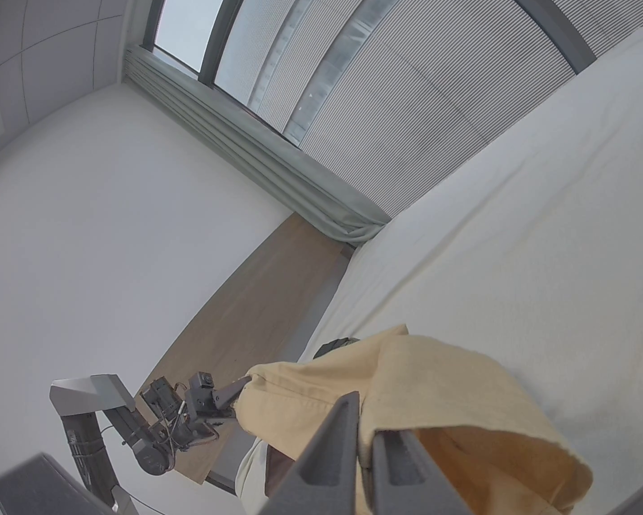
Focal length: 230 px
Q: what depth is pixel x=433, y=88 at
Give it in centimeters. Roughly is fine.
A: I'd estimate 89 centimeters.
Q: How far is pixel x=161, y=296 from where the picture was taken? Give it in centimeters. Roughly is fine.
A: That's 97 centimeters.
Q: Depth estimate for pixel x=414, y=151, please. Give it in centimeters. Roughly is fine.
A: Its depth is about 111 centimeters.
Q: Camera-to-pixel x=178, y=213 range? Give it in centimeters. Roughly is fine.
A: Close to 121 centimeters.
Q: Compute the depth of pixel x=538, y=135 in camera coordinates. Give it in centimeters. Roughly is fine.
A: Maybe 46 centimeters.
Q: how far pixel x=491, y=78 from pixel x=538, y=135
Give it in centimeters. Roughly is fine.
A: 55 centimeters
